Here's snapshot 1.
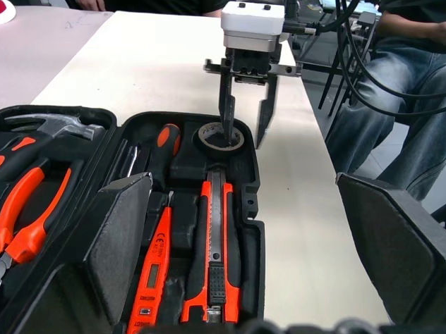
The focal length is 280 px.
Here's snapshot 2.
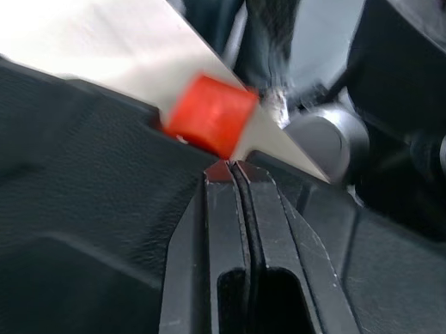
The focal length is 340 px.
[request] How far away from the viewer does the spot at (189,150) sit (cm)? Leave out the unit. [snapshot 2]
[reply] 11.4
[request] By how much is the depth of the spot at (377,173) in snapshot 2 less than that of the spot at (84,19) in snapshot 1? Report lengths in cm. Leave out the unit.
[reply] 23.1
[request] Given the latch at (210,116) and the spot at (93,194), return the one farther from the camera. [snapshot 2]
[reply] latch at (210,116)
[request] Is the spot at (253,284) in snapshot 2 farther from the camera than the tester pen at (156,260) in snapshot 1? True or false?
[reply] False
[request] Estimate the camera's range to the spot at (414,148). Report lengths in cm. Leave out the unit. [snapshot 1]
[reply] 87.5
